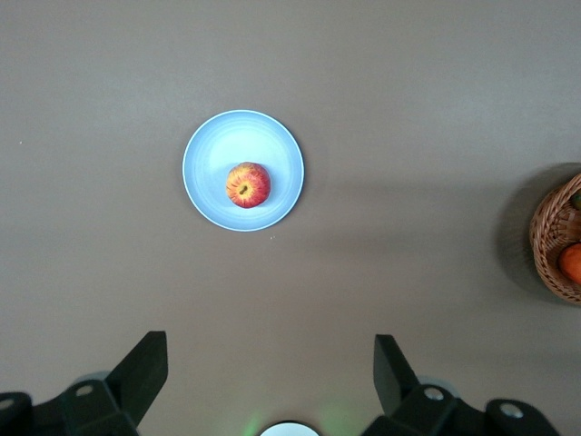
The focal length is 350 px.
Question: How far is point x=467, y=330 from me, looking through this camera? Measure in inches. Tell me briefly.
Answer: Looking through the camera, point x=467, y=330 is about 26.3 inches away.

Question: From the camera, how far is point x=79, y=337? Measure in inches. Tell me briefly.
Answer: The range from the camera to point x=79, y=337 is 26.4 inches.

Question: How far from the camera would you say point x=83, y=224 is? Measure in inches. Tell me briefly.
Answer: From the viewpoint of this photo, point x=83, y=224 is 24.5 inches away.

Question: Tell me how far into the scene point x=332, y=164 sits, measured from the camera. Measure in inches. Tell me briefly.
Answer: Point x=332, y=164 lies at roughly 23.7 inches from the camera.

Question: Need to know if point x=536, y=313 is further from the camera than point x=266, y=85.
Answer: yes

